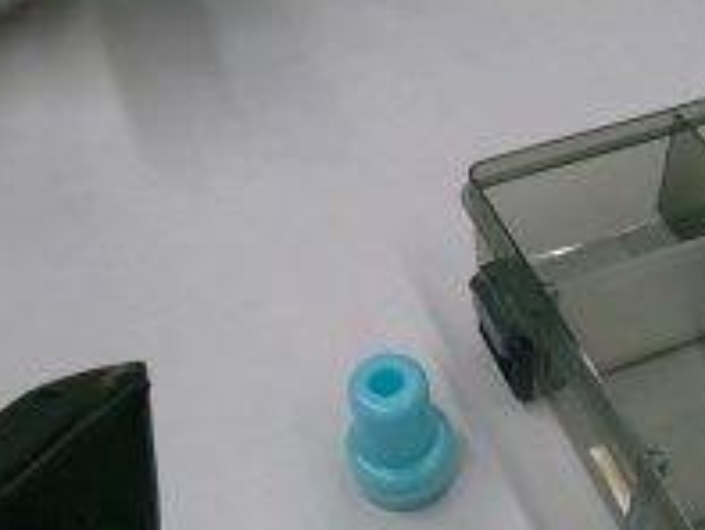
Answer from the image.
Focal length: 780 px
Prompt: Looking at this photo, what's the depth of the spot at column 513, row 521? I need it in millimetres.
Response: About 183 millimetres.

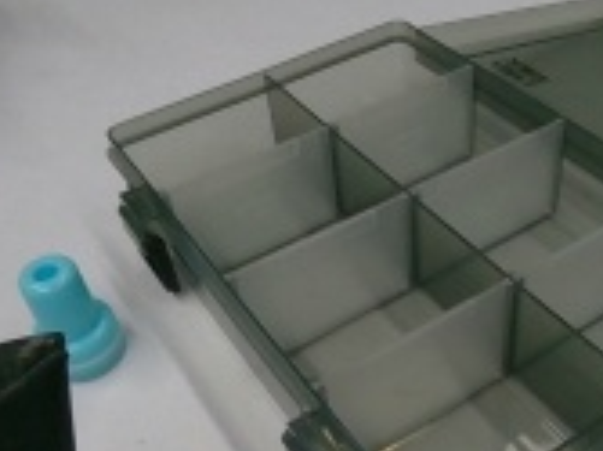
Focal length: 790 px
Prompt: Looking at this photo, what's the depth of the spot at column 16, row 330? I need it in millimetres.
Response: About 282 millimetres.

